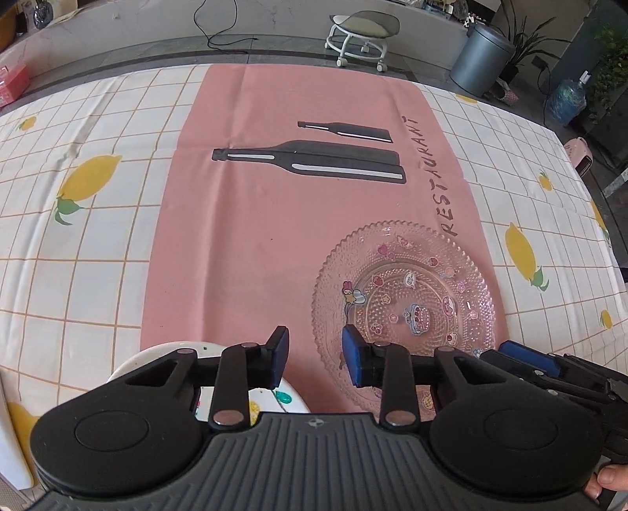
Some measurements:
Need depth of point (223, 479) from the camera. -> 4.1 cm.
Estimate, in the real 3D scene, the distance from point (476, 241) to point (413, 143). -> 12.6 cm.
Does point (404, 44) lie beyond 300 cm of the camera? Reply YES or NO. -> NO.
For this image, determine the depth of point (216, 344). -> 16.2 cm.
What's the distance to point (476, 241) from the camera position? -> 25.2 cm.
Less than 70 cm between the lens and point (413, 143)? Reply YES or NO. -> YES.
